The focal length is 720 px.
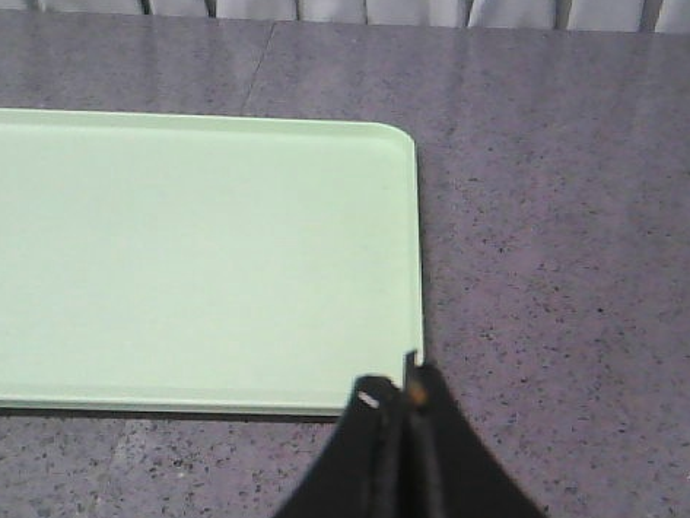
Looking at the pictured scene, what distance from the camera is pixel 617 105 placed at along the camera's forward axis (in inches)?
22.65

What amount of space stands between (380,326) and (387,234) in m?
0.08

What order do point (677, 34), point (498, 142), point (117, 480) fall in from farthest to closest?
1. point (677, 34)
2. point (498, 142)
3. point (117, 480)

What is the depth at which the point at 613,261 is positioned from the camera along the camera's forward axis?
421mm

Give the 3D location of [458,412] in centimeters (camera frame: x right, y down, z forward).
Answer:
(1.6, 2.1, 9.9)

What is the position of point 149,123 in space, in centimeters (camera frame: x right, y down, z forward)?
(-14.2, -9.9, 53.0)

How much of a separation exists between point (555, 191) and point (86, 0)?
50.9 centimetres

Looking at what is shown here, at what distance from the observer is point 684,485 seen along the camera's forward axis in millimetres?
306

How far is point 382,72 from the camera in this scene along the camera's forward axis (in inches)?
24.57

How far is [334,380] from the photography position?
0.35 meters

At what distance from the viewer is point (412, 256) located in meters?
0.41

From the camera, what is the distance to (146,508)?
30.2 cm

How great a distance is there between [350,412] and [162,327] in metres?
0.29

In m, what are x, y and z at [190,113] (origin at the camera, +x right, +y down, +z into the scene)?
(-0.119, -0.113, 0.562)

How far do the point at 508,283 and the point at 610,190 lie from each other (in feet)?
0.43

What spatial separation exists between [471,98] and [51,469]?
41.6 cm

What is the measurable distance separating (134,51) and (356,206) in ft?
1.02

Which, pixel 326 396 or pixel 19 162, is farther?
pixel 19 162

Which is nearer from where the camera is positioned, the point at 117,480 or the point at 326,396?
the point at 117,480

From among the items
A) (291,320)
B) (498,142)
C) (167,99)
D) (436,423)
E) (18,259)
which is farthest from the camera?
(167,99)

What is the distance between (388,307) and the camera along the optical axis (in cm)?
38.8

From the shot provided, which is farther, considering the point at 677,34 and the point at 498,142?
the point at 677,34

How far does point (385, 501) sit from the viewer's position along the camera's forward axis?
78 mm
